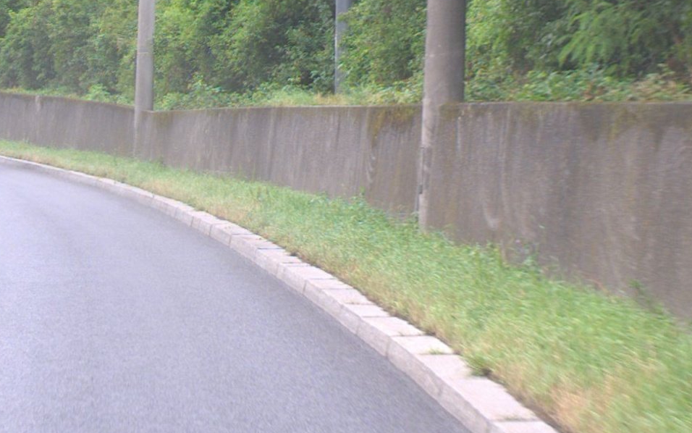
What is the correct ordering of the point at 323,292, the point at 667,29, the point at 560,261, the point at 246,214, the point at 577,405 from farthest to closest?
the point at 246,214 → the point at 667,29 → the point at 323,292 → the point at 560,261 → the point at 577,405

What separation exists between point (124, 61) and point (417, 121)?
41.6m

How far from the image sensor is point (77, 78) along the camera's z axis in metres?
74.9

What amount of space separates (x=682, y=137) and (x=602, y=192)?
7.14ft

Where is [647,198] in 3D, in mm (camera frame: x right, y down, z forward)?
(1844, -108, 15313)

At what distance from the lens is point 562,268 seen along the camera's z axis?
17681 mm

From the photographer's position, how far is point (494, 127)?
69.3 feet

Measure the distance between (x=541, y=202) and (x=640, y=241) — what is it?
3344 millimetres

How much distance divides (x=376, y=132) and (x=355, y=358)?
13.4 metres

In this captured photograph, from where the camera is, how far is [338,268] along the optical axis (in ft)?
67.1

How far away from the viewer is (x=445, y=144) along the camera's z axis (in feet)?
75.9

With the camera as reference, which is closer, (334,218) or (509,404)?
(509,404)

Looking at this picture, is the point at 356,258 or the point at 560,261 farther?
the point at 356,258

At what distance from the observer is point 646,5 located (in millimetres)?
24018

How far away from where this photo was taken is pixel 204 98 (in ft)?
160

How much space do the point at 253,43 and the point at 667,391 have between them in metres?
33.8

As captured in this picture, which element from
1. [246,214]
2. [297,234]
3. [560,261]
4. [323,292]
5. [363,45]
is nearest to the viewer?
[560,261]

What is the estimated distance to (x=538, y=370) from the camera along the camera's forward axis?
39.9 ft

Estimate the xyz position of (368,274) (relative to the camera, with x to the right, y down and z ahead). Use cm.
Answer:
(17, 43, 1885)

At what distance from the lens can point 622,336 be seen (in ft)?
42.1

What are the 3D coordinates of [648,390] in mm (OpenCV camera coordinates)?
(1247, 713, 10322)

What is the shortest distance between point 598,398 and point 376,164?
1694 centimetres

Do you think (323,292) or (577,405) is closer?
(577,405)
